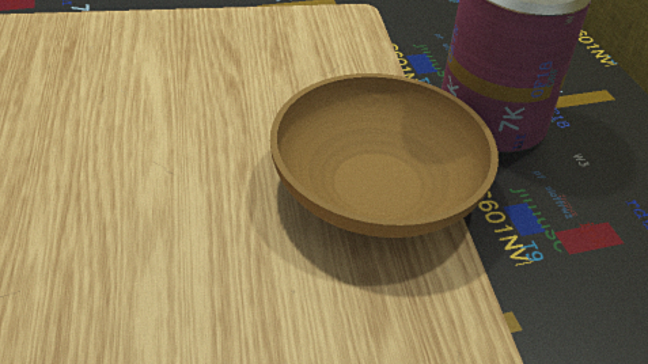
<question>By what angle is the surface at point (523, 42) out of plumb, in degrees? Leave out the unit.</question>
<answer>0</answer>
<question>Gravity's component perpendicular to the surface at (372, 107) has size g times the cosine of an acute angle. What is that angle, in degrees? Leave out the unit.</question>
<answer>43</answer>
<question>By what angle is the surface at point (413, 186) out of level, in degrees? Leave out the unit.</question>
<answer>1</answer>
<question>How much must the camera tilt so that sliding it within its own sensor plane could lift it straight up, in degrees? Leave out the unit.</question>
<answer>44</answer>
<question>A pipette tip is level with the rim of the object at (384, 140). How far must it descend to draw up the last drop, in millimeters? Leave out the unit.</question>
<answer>34</answer>
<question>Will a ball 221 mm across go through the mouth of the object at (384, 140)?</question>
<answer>no</answer>
